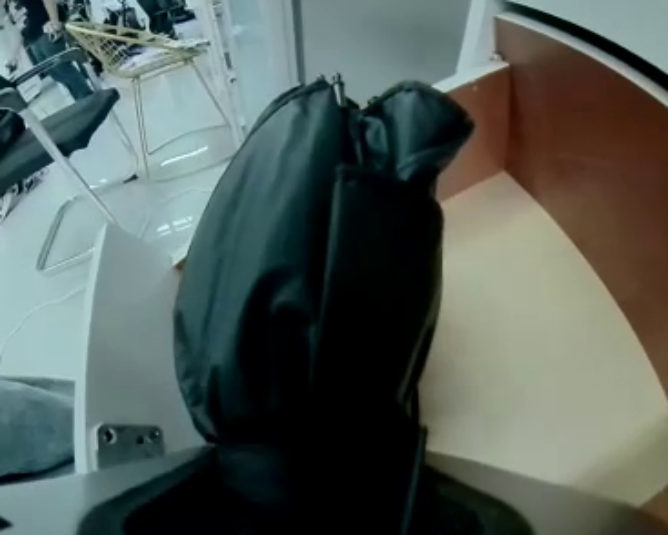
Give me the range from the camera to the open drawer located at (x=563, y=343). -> The depth is 151 mm.
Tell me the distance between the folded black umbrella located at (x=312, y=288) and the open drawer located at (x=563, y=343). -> It comes to 181 mm.
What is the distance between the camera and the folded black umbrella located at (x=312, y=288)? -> About 69 mm.
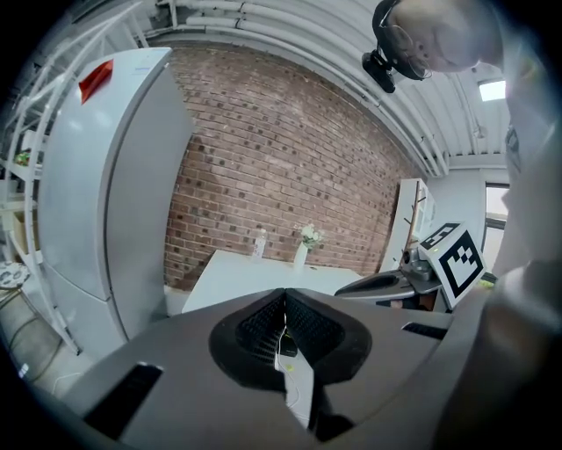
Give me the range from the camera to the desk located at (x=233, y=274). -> The depth is 612 mm.
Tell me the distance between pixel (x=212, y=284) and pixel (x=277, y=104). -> It comes to 1236 mm.
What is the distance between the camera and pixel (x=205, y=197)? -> About 774 mm.
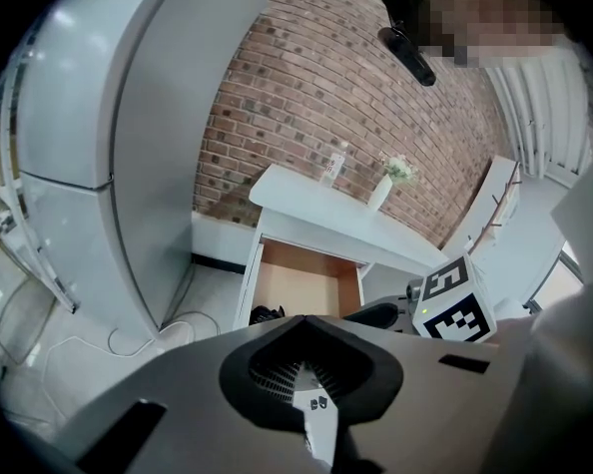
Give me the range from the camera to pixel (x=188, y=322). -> The depth is 599 mm.
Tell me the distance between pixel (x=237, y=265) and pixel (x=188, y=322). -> It comes to 448 mm.
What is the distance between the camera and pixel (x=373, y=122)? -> About 637 mm.
